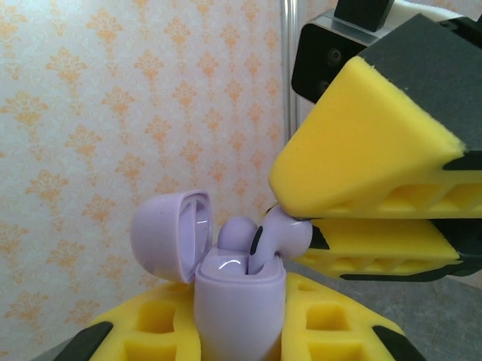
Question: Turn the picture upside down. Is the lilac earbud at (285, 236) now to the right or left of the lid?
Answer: left

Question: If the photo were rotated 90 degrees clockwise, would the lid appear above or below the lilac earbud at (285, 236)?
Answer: above

